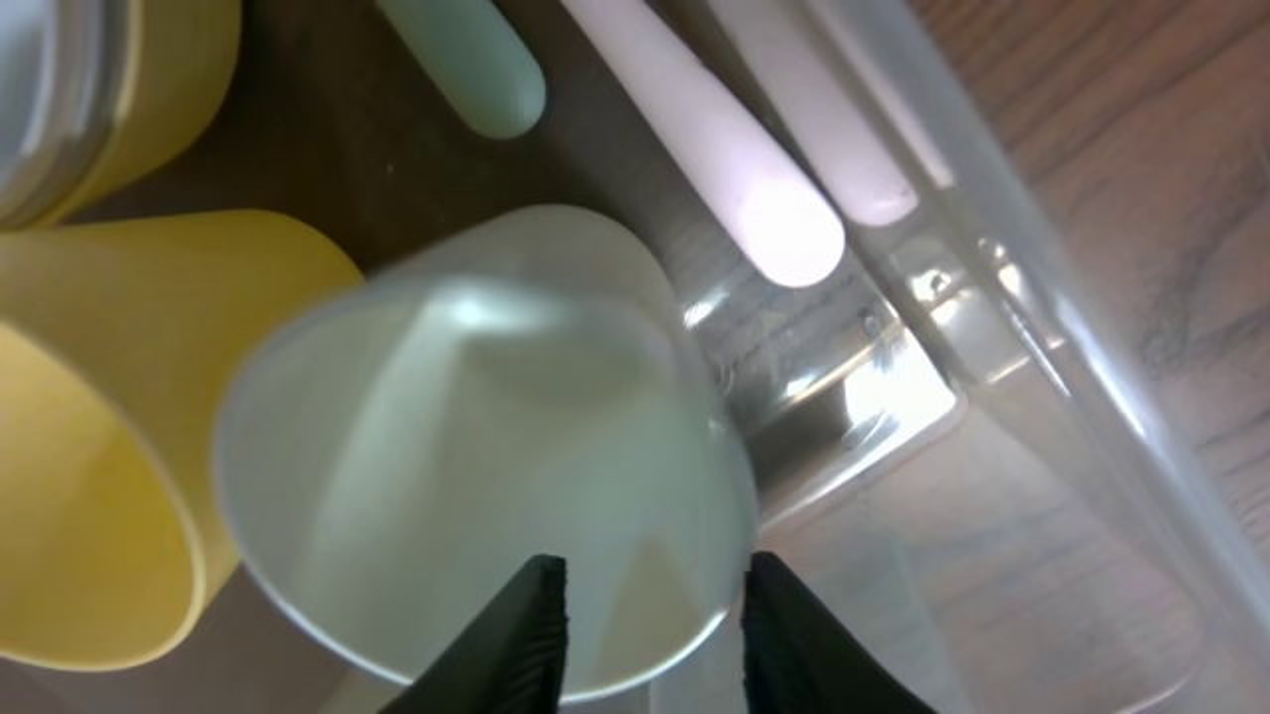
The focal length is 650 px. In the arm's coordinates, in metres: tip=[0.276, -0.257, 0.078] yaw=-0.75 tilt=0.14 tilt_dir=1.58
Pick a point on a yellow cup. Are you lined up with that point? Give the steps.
Yellow cup: pixel (143, 300)
Spot straight below the gripper: (667, 372)
Error right in the picture ≈ -0.081 m
Error up in the picture ≈ 0.037 m
Picture right, in the arm's axes = (cos(yaw), sin(yaw)) = (cos(-0.75), sin(-0.75)) = (0.732, -0.682)
Picture up, in the arm's axes = (-sin(yaw), cos(yaw)) = (0.682, 0.732)
Move = error right · picture right + error up · picture up = -0.081 · (0.732, -0.682) + 0.037 · (0.682, 0.732) = (-0.034, 0.082) m
New position = tip + move = (0.276, -0.257) + (-0.034, 0.082) = (0.242, -0.175) m
Distance to move = √((-0.034)² + 0.082²) = 0.089 m
Lined up (within 0.02 m)? 0.089 ≥ 0.02, so no
